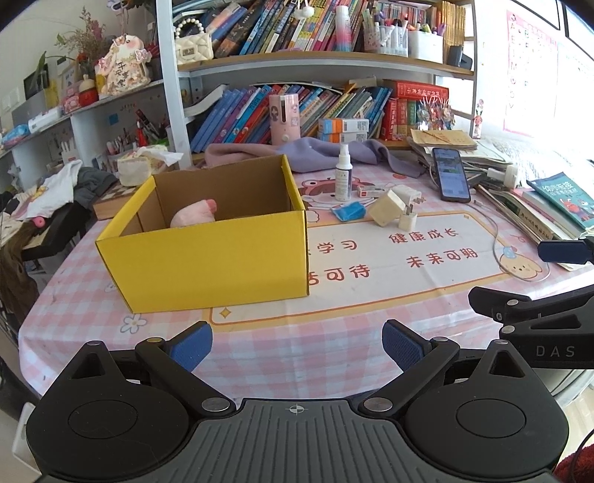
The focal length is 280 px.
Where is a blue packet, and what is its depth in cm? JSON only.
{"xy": [349, 212], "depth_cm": 48.5}
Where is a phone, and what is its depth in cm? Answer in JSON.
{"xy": [451, 174], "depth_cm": 55.9}
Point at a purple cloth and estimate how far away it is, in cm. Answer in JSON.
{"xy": [315, 153], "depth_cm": 67.4}
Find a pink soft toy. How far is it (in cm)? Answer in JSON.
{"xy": [192, 216], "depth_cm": 37.3}
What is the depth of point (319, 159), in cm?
67.8
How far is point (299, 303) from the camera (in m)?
0.33
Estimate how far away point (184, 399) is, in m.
0.06
